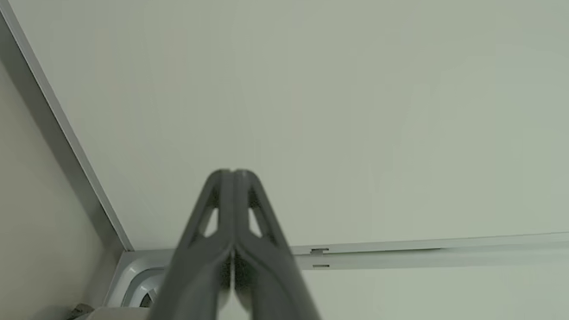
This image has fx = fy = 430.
The distance from the camera to pixel [563, 117] is 0.659 metres.
The straight-line distance between pixel [381, 115] and pixel [563, 117] is 0.252 metres.
The distance between the camera and pixel [215, 81] comes out to 0.634 metres.
From the camera's viewpoint, the closer of pixel [380, 41] and pixel [370, 157] is pixel [380, 41].
The scene depth at pixel [566, 172] is 0.724 metres.
